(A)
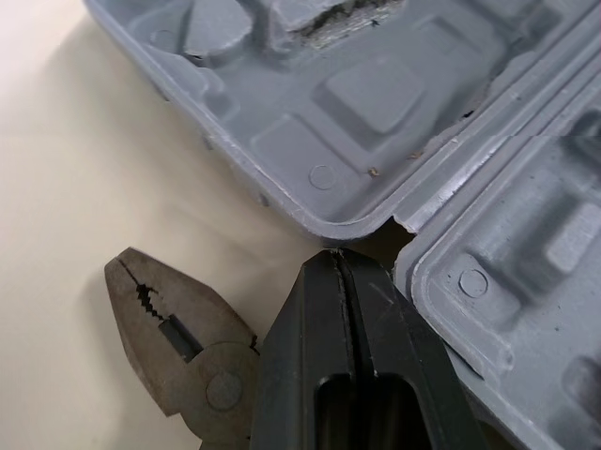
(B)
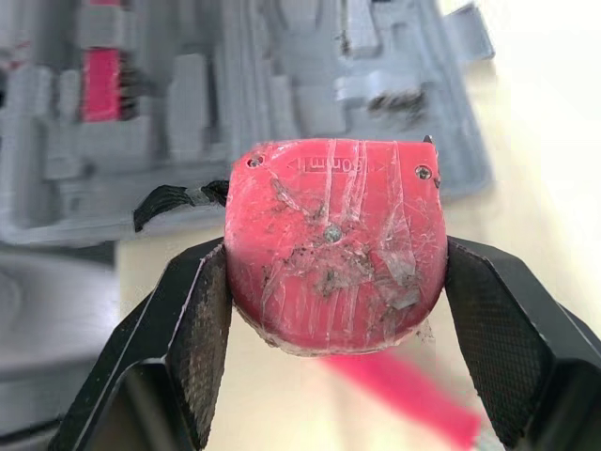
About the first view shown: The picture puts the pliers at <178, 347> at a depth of 0.086 m.
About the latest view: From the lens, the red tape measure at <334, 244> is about 0.087 m away.
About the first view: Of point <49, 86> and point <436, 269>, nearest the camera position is point <436, 269>.
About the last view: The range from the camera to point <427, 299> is 0.086 m.
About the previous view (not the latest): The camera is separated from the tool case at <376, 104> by 0.120 m.
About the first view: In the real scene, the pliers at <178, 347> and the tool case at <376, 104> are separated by 0.093 m, point to point.
